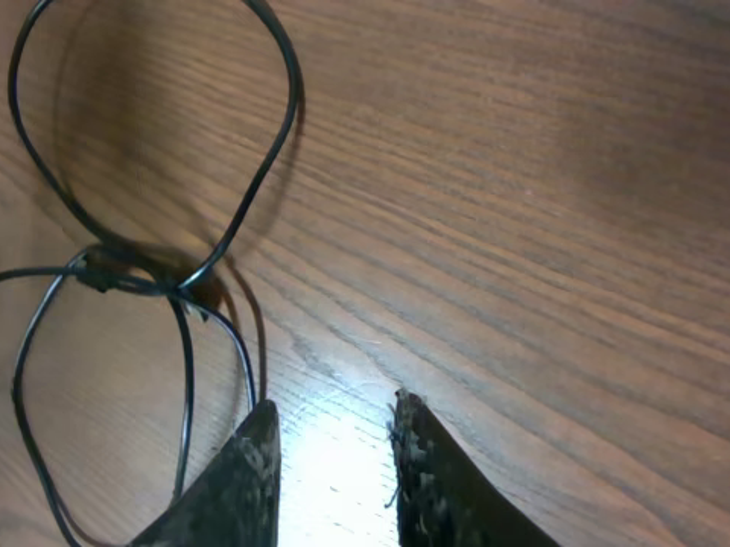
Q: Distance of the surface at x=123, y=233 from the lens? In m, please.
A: 0.287
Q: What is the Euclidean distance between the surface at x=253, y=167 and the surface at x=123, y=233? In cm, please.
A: 9.5
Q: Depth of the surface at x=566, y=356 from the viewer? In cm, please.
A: 21.8
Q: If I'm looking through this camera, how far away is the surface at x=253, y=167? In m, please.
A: 0.261
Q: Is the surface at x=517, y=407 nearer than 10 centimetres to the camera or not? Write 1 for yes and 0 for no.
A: 0
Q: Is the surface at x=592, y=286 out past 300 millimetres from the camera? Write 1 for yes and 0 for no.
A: 0
